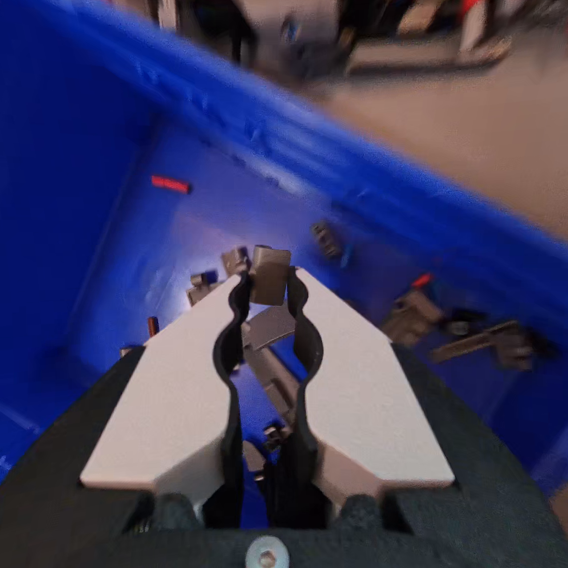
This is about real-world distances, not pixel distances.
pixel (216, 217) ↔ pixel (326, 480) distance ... 18.0 cm
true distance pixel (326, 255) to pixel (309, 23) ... 10.9 cm
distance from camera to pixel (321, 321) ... 10.3 cm
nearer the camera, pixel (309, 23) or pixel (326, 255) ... pixel (309, 23)
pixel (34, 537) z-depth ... 5.1 cm
